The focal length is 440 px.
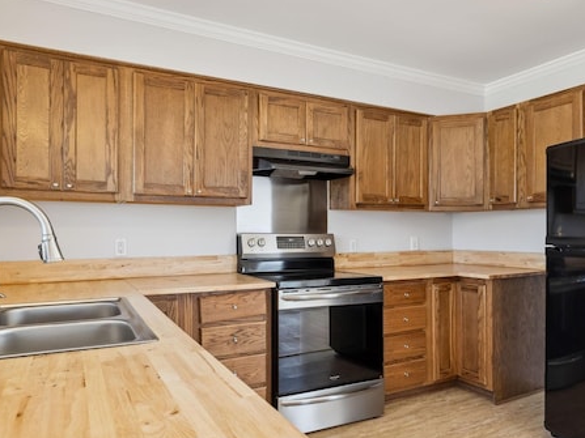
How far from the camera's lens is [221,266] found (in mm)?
3066

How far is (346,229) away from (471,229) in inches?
52.3

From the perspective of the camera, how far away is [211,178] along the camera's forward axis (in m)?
2.81

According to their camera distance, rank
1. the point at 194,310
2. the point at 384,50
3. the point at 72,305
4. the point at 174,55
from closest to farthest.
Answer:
the point at 72,305
the point at 194,310
the point at 174,55
the point at 384,50

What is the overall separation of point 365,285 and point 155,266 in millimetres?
1391

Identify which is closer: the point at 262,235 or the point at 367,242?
the point at 262,235

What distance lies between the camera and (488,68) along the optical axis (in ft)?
12.1

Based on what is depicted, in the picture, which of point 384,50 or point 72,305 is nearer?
point 72,305

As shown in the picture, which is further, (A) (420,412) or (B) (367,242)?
(B) (367,242)

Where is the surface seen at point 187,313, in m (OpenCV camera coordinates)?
(-0.57, 0.51, 2.37)

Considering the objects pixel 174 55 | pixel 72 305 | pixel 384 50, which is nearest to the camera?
pixel 72 305

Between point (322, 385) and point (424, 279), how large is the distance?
108cm

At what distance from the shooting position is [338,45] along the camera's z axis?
10.7 feet

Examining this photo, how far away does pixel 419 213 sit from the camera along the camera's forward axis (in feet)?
13.1

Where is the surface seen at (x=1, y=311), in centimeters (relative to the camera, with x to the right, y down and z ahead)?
(-111, 36, 167)

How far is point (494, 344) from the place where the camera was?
9.95 feet

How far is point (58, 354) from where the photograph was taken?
43.7 inches

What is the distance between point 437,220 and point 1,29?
356cm

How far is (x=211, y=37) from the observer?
2.95 metres

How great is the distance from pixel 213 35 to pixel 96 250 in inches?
63.1

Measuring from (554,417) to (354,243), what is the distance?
1.81m

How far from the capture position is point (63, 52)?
249 cm

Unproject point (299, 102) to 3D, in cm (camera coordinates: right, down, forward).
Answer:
(5, -83, 313)
